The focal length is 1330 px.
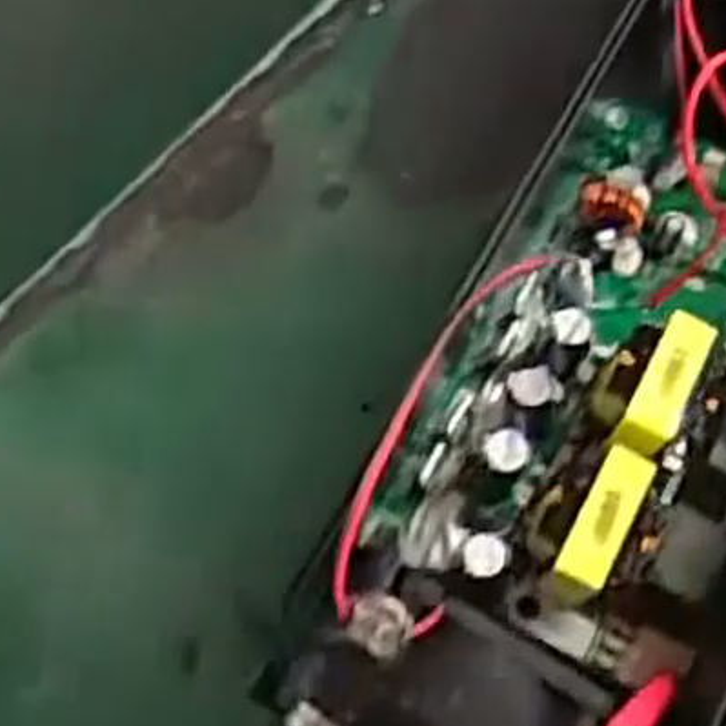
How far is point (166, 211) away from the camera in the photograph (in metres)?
0.38

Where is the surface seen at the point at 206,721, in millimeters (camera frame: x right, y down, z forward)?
(-37, 86, 328)

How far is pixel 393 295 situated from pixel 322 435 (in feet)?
0.15

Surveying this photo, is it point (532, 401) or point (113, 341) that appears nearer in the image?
point (532, 401)

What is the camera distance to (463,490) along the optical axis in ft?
1.13

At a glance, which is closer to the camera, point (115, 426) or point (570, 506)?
point (570, 506)

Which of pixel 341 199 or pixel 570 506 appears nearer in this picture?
pixel 570 506

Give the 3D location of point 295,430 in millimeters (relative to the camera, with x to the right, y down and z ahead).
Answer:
(-18, 18, 363)

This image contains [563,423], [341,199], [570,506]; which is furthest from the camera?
[341,199]

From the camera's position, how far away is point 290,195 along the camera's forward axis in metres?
0.39

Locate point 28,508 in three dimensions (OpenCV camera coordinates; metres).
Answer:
(-0.085, 0.037, 0.350)

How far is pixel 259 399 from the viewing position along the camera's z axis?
1.201ft

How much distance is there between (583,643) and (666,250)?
11.1cm

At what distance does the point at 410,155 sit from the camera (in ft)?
1.29

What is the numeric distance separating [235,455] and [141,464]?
0.96 inches

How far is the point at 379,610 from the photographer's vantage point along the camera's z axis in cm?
25.0

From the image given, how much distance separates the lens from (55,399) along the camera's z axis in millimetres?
362

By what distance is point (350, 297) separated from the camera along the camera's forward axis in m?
0.38

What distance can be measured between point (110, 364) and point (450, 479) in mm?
97

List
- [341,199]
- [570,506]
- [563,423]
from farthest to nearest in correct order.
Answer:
[341,199] > [563,423] > [570,506]

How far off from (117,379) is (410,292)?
0.08 m

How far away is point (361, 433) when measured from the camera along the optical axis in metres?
0.37
